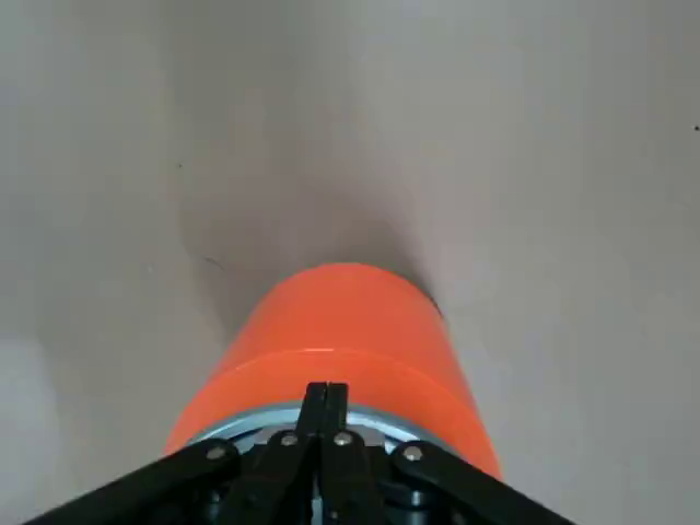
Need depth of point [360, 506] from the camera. around 7.8 centimeters
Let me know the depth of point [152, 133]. around 33.0 centimeters
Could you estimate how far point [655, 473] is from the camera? around 39.1 centimeters
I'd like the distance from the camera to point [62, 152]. around 33.6 centimeters
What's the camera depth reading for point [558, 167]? around 32.9 centimeters
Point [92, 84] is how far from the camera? around 32.3 centimeters
